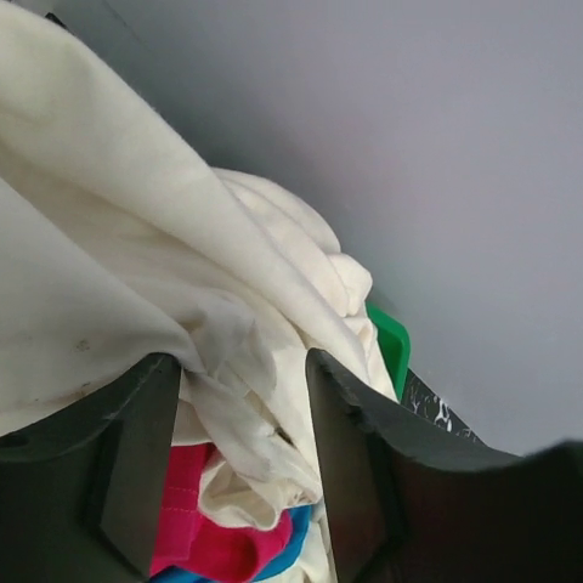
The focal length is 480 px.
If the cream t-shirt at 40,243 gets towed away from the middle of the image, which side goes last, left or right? right
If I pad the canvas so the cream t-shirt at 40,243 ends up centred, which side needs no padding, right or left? right
